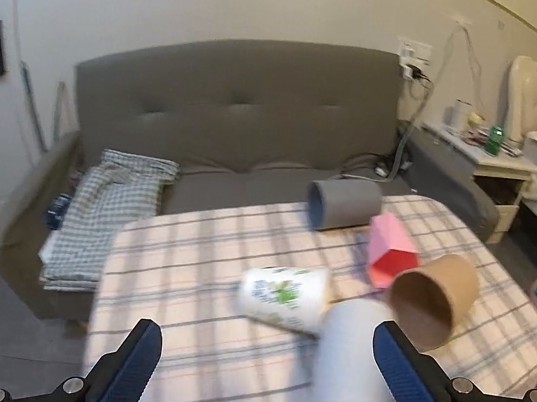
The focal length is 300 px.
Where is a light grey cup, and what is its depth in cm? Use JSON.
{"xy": [336, 201], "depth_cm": 39.8}
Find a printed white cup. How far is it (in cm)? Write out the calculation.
Pixel: (281, 296)
Endpoints: (240, 285), (328, 303)
Span in the image = √((328 − 240)² + (303 − 285)²) = 90 px
Real span ≈ 8.5 cm
Distance = focal length × real span / span in the image = 300 × 8.5 / 90 = 28.3 cm
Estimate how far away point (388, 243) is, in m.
0.325
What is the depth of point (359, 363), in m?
0.202
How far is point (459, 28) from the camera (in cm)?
84.1
